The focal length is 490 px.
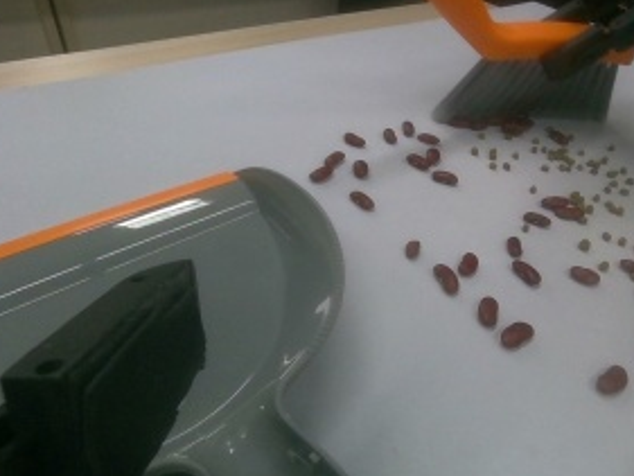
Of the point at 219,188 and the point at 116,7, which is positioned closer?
the point at 219,188

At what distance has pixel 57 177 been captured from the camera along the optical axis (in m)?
0.271

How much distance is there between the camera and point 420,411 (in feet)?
0.567

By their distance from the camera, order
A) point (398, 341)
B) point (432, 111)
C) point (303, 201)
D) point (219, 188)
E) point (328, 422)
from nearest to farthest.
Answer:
point (328, 422), point (398, 341), point (303, 201), point (219, 188), point (432, 111)

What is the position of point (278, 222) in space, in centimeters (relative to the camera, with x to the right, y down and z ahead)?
(-1.7, -0.7, 23.6)

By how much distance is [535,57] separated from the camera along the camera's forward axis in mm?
309

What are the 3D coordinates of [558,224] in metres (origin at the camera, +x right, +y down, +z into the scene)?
(0.136, -0.008, 0.262)

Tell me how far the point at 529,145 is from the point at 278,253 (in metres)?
0.207

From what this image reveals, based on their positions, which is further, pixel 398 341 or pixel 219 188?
pixel 219 188

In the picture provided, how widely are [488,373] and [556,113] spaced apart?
0.259m

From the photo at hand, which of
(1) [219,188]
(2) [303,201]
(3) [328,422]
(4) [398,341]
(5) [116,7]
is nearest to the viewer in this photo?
(3) [328,422]

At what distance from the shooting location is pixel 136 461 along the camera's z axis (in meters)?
0.071

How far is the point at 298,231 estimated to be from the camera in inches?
8.71

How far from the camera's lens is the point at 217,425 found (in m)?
0.162

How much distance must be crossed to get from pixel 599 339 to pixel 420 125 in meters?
0.193

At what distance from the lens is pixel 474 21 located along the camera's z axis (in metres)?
0.284

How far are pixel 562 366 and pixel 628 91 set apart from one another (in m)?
0.349

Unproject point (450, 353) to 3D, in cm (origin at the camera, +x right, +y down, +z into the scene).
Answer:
(5.4, 4.7, 19.3)

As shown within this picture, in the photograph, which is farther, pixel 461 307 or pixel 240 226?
pixel 240 226

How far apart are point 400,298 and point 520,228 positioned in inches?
3.57

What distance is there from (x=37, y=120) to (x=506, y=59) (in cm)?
29.5

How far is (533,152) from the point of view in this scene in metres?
0.320

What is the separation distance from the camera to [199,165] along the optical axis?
11.30 inches
